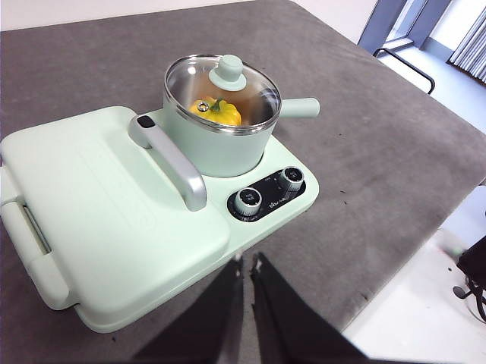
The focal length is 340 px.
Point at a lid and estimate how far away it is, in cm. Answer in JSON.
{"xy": [203, 83], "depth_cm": 47.0}
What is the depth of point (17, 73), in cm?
58.8
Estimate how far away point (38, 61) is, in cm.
62.1
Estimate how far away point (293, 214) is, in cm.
47.0
